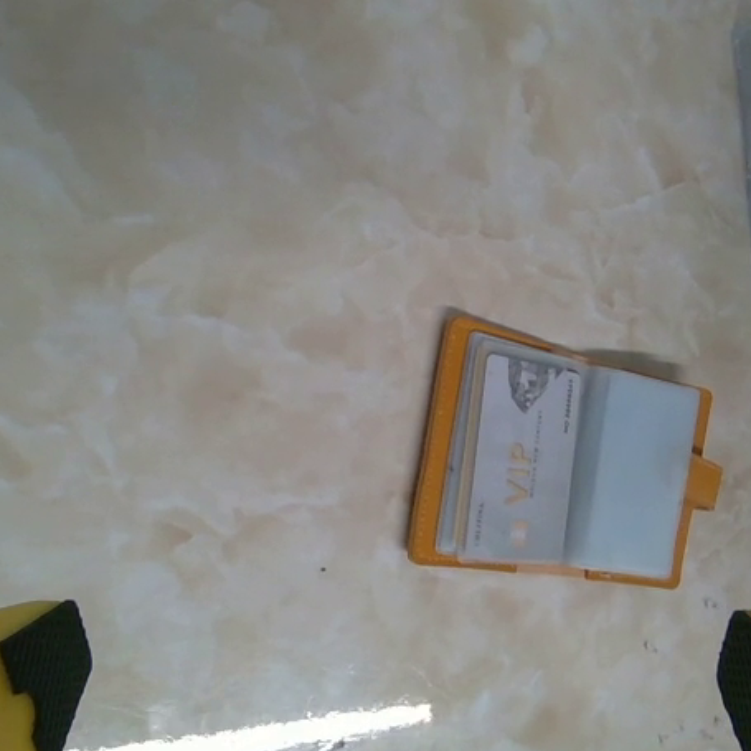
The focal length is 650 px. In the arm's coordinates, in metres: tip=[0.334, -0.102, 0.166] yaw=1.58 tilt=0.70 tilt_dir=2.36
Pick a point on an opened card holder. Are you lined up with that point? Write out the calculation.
Opened card holder: pixel (433, 495)
Spot straight below the gripper: (176, 506)
Gap right in the image ≈ 0.100 m
Gap up in the image ≈ -0.001 m
Image right, in the arm's axes = (cos(yaw), sin(yaw)) = (cos(1.58), sin(1.58)) = (-0.009, 1.000)
Image up, in the arm's axes = (-sin(yaw), cos(yaw)) = (-1.000, -0.009)
Move = gap right * image right + gap up * image up = 0.100 * (-0.009, 1.000) + (-0.001) * (-1.000, -0.009) = (0.000, 0.100) m
New position = tip + move = (0.334, -0.102) + (0.000, 0.100) = (0.334, -0.002) m
Distance to move = sqrt(0.000^2 + 0.100^2) = 0.100 m
Lined up (within 0.02 m)? 0.100 >= 0.02, so no
